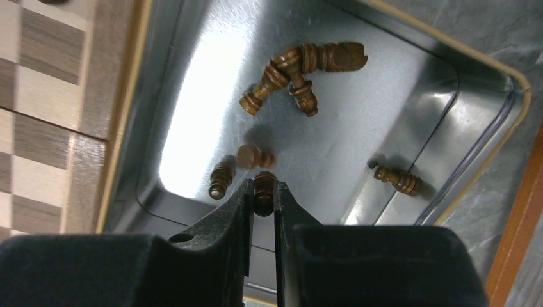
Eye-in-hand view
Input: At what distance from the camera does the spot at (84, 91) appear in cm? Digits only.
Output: 15.4
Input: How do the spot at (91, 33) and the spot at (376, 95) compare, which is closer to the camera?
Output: spot at (91, 33)
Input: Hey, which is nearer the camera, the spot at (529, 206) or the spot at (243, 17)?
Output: spot at (243, 17)
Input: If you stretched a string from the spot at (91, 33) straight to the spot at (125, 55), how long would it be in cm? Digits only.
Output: 1.8
